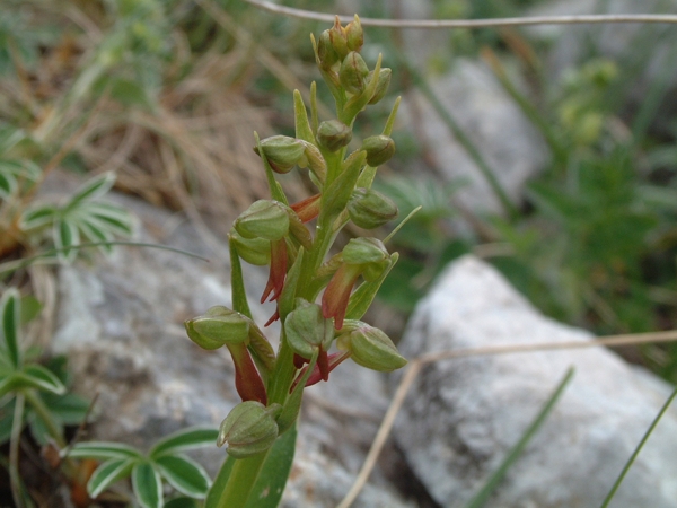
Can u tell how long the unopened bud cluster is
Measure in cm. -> 4.3
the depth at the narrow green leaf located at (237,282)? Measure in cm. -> 10.1
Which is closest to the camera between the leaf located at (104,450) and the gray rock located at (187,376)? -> leaf
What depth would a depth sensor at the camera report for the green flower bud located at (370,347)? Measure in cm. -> 9.9
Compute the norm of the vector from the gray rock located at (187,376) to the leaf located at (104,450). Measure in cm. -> 2.9
